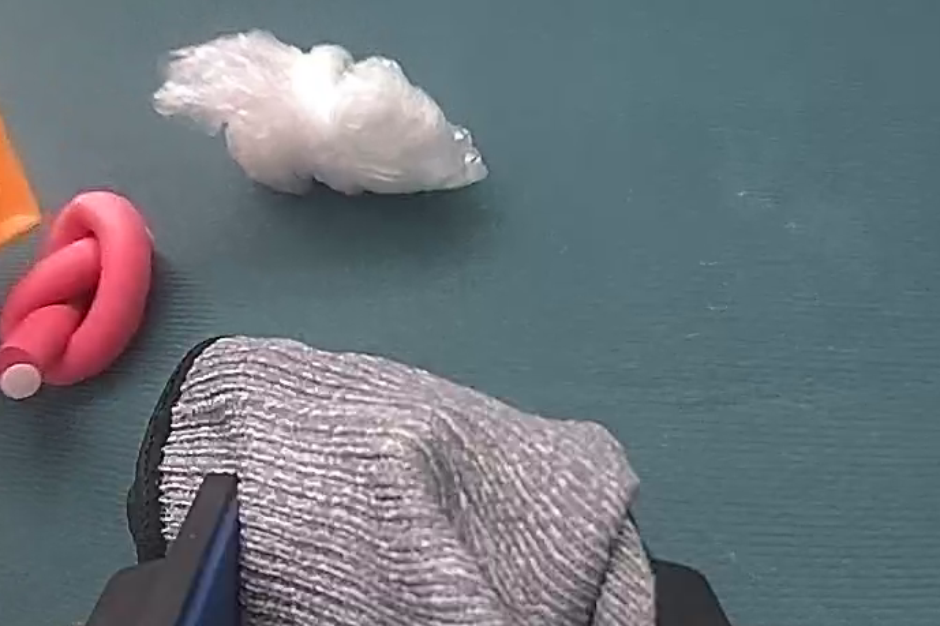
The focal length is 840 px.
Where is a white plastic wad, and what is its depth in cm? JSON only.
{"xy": [328, 128], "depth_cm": 22.0}
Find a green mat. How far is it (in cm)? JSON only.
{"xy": [832, 169], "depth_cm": 22.7}
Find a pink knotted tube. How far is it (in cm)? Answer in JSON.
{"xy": [82, 292], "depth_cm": 24.3}
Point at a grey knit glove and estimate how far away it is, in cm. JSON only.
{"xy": [423, 551], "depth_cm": 9.7}
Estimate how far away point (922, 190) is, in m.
0.216
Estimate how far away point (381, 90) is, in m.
0.218
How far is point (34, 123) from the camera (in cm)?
32.2
